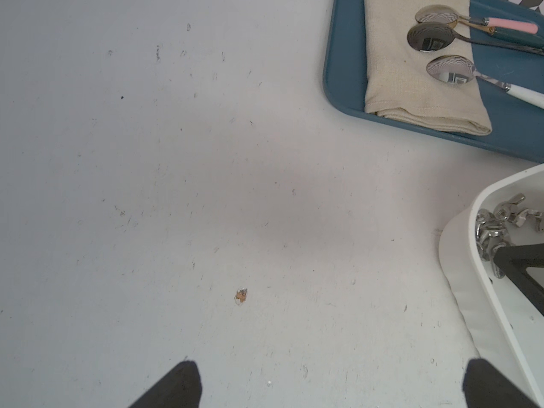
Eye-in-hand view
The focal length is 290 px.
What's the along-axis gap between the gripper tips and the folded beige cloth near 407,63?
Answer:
28.4 cm.
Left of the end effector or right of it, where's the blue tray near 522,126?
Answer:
That's right.
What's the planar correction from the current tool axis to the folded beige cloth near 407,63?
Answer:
Move the gripper 11.2 cm to the right and 6.7 cm up.
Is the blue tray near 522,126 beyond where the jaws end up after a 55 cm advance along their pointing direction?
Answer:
Nope
